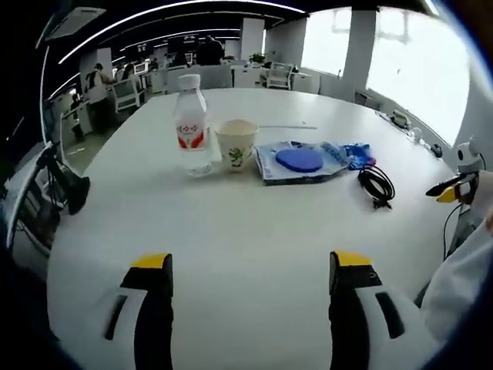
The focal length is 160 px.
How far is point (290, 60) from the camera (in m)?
3.711
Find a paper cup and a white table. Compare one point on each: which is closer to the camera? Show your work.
Paper cup: at (236, 144), depth: about 25.4 cm
White table: at (254, 231), depth: about 21.7 cm
Comparison: 21.7 < 25.4
Closer: white table
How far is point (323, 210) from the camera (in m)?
0.248
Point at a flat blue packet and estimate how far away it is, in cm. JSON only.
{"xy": [300, 160], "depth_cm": 32.4}
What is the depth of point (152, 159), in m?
0.320
